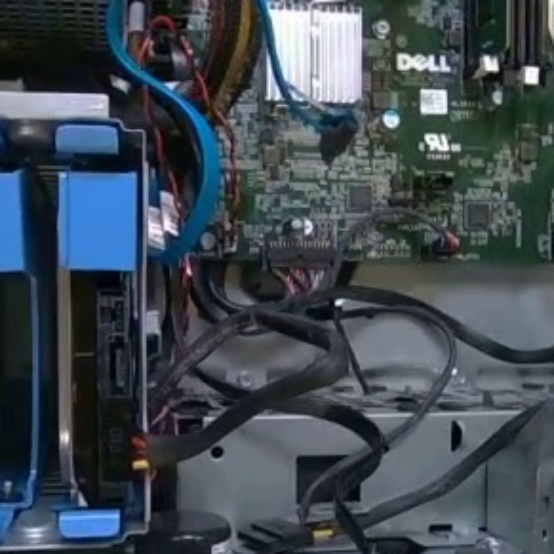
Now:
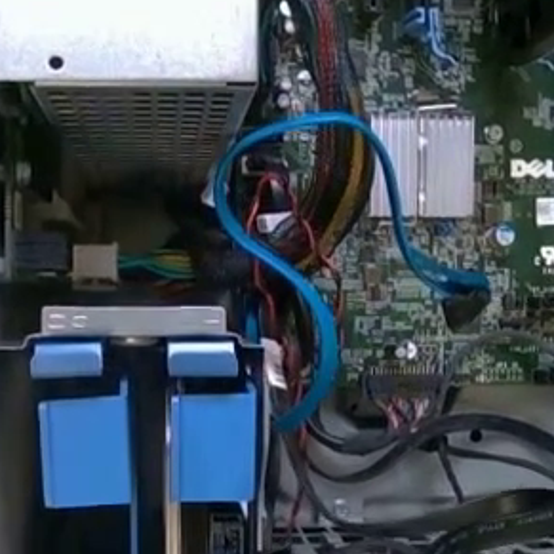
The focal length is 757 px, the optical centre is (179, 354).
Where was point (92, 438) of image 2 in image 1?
out of view
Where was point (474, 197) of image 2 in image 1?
[364, 85]
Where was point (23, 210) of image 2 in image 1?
out of view
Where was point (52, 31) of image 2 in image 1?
out of view
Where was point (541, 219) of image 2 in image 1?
[425, 109]
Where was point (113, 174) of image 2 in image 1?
[24, 39]
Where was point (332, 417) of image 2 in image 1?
[235, 292]
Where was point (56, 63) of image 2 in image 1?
out of view
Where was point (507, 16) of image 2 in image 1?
out of view
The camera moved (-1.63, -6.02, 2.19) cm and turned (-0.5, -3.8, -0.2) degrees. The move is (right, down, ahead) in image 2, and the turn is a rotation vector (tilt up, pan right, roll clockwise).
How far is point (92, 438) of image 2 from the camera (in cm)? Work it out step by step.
In image 1: out of view, so can't triangulate
Depth by eye ≈ 18.0 cm
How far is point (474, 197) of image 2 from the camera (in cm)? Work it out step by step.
In image 1: (364, 85)
Lens distortion: small
With the camera's turn undone = (364, 85) rotated by (0.5, 3.8, 0.2) degrees = (420, 73)
Disparity in y = 73 − 197 = -124 px
Pixels from centre = 73 − 354 = -281 px
Depth = (focal length × move down − pixels from centre × move ahead) / disparity = (757 × (-6.02) − (-281) × 2.19) / (-124) = (-4557.14 − (-615.39)) / (-124) = -3941.75 / (-124) = 31.8 cm
